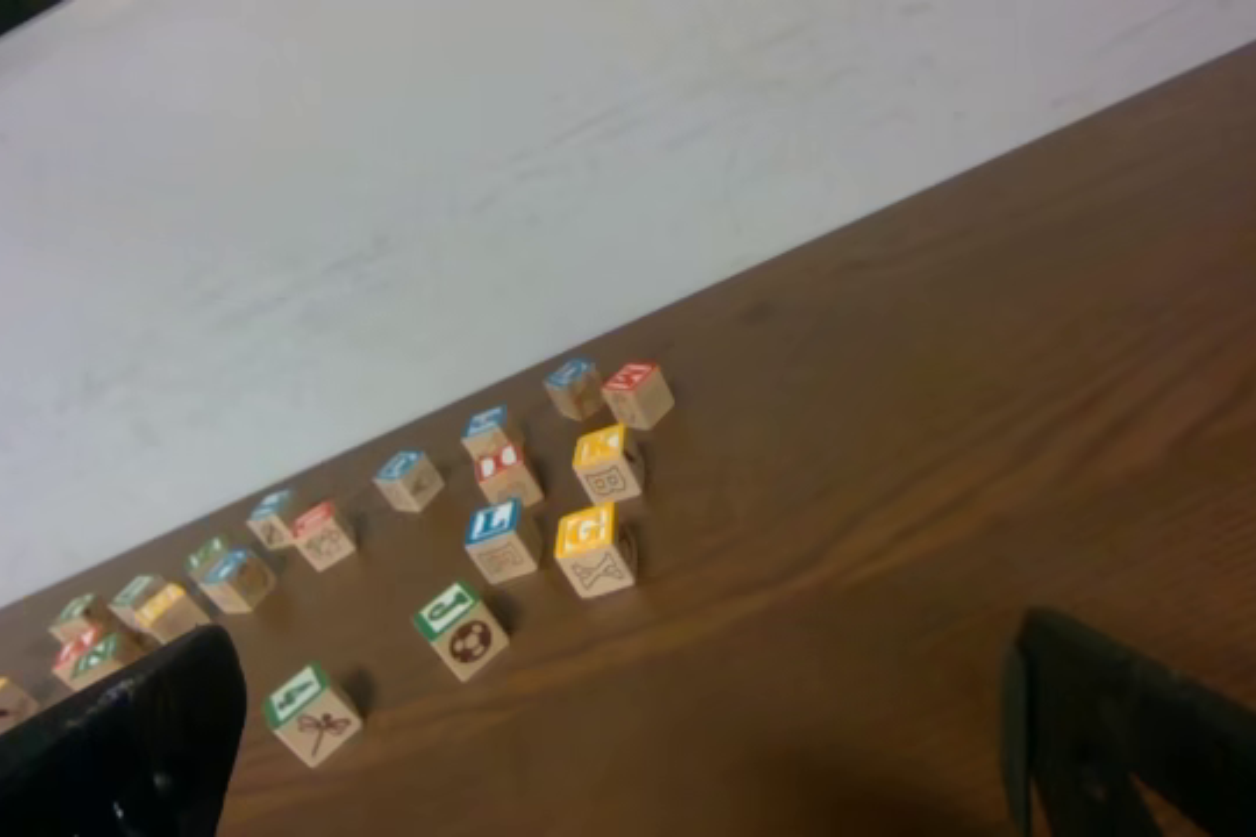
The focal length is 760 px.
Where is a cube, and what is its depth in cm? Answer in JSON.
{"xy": [310, 712], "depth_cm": 34.9}
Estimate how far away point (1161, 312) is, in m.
0.365
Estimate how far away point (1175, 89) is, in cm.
55.3
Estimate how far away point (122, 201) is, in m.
0.546
